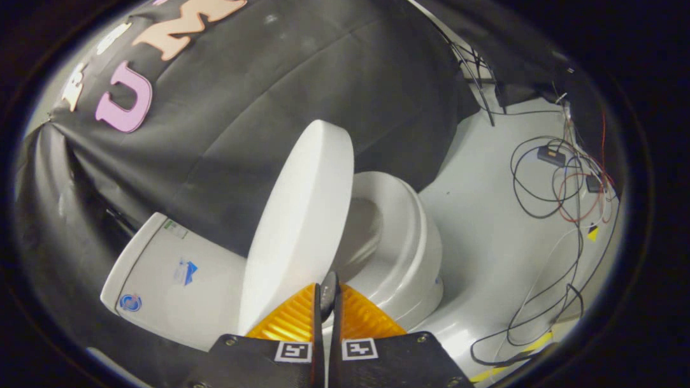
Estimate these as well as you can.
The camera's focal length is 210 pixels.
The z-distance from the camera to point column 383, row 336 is 7 cm.
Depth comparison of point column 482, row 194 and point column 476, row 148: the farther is point column 476, row 148.
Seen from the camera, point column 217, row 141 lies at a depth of 57 cm.
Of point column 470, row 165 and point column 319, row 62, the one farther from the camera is point column 470, row 165.
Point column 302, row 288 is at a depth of 13 cm.
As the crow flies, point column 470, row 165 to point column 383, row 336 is 76 cm.
